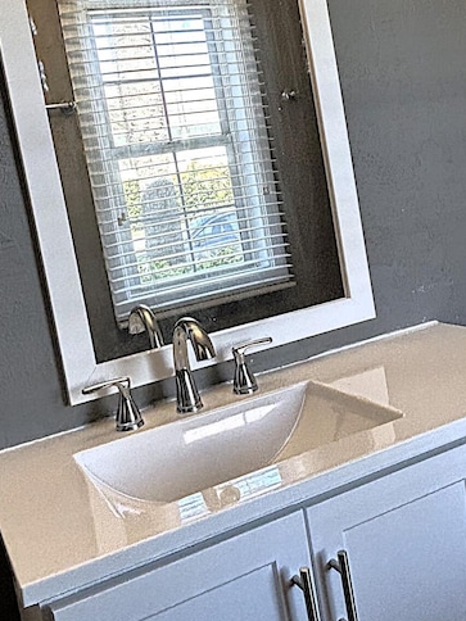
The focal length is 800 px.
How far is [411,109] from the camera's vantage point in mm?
1633

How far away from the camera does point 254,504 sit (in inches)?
40.5

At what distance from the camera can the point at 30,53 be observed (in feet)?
4.28

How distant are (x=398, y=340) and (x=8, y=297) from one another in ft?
2.52

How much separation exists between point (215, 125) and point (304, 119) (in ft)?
0.61

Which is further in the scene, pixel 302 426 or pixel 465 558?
pixel 302 426

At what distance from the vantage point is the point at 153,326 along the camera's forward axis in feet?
4.70

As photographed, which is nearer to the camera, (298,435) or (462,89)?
(298,435)

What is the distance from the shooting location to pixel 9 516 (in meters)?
1.12

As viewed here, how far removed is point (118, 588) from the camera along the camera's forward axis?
97 centimetres

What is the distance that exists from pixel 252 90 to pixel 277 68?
0.23 ft

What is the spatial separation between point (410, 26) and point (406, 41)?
0.03 metres

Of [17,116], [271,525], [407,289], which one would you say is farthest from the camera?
[407,289]

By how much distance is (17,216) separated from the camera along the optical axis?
134 centimetres

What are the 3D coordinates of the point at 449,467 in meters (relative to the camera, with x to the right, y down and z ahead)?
(0.31, 0.23, 1.16)

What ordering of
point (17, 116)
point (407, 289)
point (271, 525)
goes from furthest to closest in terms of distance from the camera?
point (407, 289)
point (17, 116)
point (271, 525)

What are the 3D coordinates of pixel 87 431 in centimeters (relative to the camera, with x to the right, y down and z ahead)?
(-24, 20, 140)

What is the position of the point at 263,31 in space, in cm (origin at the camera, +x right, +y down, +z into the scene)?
(6, -53, 149)

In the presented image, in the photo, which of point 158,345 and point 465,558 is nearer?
point 465,558

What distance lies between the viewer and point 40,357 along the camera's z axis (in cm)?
138

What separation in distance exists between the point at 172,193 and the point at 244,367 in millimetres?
340

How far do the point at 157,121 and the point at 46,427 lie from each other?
57 centimetres

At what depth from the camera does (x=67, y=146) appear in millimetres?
1353
